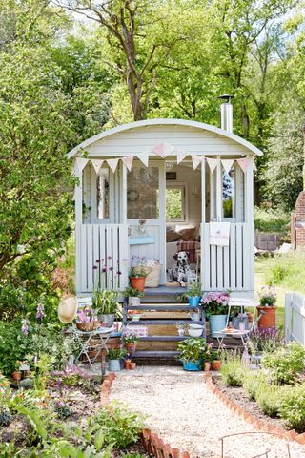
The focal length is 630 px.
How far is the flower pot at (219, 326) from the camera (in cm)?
1025.8
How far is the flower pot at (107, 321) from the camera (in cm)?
1018.0
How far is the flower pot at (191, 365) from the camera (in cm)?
925.8
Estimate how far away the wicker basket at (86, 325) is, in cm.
932.0
